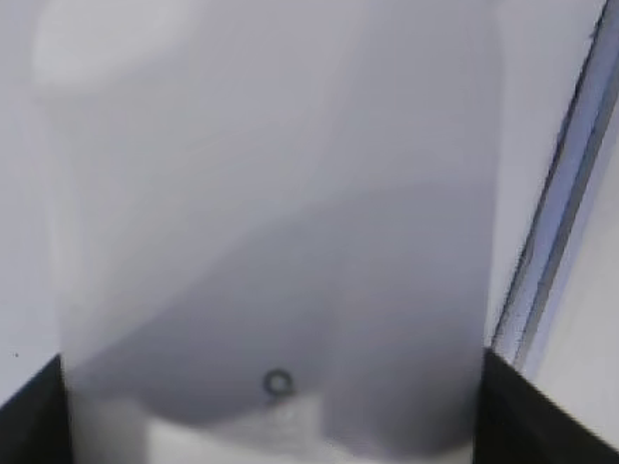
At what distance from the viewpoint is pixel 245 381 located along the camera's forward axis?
0.096 metres

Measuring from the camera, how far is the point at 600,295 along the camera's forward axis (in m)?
0.273

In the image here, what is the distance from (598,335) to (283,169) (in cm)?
22.5

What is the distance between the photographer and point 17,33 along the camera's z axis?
0.227 meters

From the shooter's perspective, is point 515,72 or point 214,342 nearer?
point 214,342

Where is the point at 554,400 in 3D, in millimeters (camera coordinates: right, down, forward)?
(97, 67, 280)

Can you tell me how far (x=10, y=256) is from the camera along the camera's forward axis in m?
0.239

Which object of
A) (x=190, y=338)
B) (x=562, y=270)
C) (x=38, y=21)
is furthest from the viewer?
(x=562, y=270)

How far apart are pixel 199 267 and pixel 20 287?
174 mm

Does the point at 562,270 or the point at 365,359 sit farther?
the point at 562,270

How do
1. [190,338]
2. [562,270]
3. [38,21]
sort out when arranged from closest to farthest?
[190,338] < [38,21] < [562,270]

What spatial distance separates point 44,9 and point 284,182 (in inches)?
6.81

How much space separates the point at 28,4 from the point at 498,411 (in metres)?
0.202

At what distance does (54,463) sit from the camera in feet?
0.296

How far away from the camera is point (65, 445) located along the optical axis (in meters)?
0.094

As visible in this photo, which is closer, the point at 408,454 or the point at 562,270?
the point at 408,454

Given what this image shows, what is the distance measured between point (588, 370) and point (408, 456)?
0.200 m

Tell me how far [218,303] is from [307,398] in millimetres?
19

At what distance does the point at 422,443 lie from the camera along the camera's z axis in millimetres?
104

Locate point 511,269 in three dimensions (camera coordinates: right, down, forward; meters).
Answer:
(0.075, 0.014, 0.261)

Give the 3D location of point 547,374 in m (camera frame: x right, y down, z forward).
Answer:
(0.094, 0.056, 0.277)

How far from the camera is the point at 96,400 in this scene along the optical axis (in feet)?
0.345

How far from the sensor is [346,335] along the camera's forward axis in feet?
0.314
